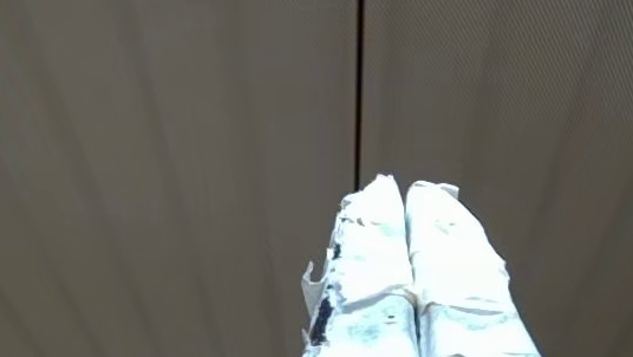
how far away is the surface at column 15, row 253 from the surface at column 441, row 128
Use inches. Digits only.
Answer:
10.8
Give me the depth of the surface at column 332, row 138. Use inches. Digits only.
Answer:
15.4
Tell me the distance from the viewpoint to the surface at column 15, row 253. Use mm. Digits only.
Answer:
478
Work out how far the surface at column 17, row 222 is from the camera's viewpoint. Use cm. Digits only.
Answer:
45.1
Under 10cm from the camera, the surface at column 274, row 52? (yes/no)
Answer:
no
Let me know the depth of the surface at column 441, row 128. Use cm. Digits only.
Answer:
38.3
